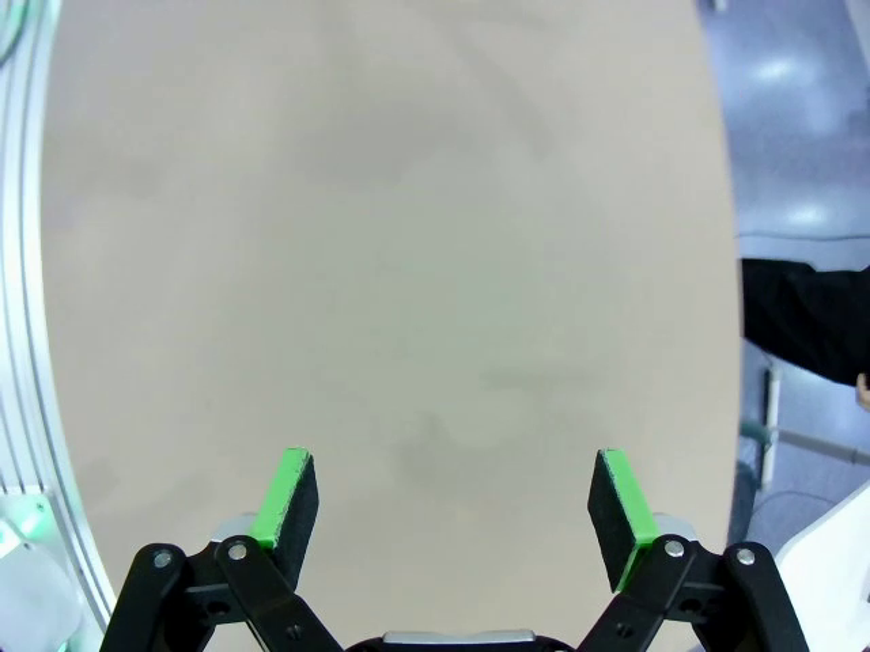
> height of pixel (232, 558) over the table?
roughly 24.1 cm
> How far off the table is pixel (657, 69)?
roughly 0.0 cm
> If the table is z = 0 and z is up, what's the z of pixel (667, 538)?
roughly 25.9 cm
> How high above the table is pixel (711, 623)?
roughly 27.2 cm
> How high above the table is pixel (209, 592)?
roughly 24.2 cm
